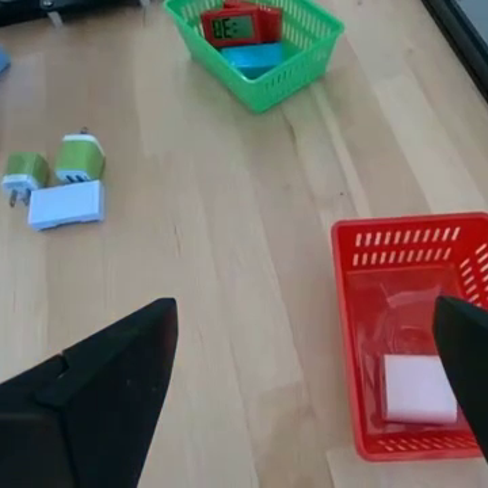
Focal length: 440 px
> Can you confirm the jaws are lined up with the red basket at pixel (411, 259) to within 2 inches?
Nope
> Tell me the distance from the viewpoint to the red basket at pixel (411, 259). Answer in inches. Roughly is fine. Tell me briefly.
The camera is 14 inches from the red basket at pixel (411, 259).
> Say how far the tool tip is from the green basket at pixel (312, 26). Answer in inches. Roughly is fine. Tell me briefly.
Estimated at 16 inches.
